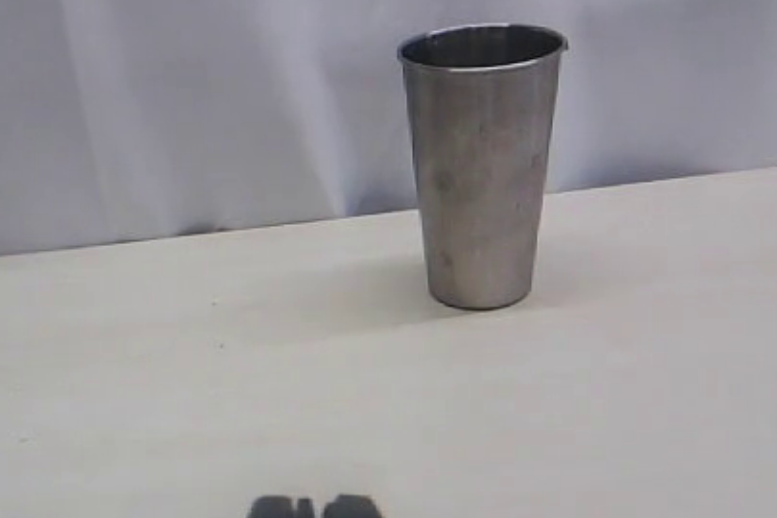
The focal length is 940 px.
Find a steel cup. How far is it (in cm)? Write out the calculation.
Position in the image: (482, 167)
Endpoints: (479, 26), (515, 301)
Apparent size = sqrt((515 - 479)^2 + (301 - 26)^2) = 277 px
Actual size: about 15.7 cm
Distance = focal length * actual size / apparent size = 940 * 15.7 / 277 = 53.3 cm
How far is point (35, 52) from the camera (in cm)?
61.8
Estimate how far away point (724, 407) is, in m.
0.45
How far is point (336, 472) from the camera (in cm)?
43.5
